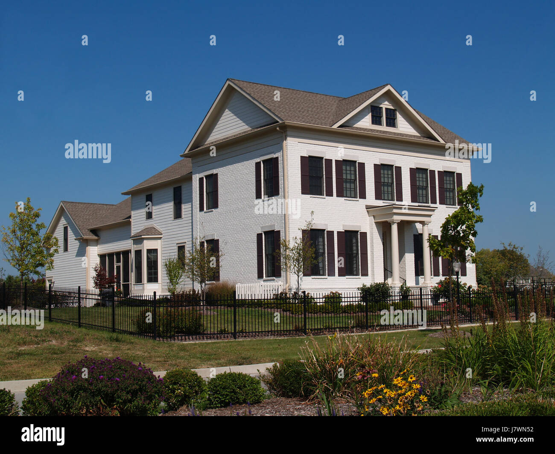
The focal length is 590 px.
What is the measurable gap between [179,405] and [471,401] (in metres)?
4.41

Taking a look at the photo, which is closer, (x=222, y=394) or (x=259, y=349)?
(x=222, y=394)

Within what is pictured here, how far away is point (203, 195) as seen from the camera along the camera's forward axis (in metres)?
33.7

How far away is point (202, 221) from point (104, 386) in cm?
2595

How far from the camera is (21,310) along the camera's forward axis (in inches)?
909

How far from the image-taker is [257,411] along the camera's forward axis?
8.77m

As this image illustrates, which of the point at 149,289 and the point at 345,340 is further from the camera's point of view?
the point at 149,289

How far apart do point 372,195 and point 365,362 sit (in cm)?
2231

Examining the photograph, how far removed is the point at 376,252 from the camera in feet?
99.8

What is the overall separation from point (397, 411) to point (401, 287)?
21.5 meters

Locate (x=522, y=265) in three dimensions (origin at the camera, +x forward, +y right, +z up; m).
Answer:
(51.34, 21.20, -3.31)

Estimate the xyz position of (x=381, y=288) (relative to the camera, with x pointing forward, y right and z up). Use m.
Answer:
(29.05, 5.09, -3.00)

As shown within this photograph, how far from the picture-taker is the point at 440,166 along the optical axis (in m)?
33.9

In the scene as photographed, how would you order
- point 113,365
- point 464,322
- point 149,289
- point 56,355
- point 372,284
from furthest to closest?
point 149,289 → point 372,284 → point 464,322 → point 56,355 → point 113,365

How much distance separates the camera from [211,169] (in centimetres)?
3350

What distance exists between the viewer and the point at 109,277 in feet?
134

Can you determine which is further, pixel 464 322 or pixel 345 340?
pixel 464 322

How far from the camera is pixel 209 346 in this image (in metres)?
17.0

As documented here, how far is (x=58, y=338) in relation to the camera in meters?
16.9

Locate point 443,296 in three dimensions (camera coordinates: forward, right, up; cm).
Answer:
(2603, 728, -305)

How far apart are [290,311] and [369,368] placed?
14.5 m

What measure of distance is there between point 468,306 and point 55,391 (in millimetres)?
19225

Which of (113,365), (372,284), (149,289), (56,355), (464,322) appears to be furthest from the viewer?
(149,289)
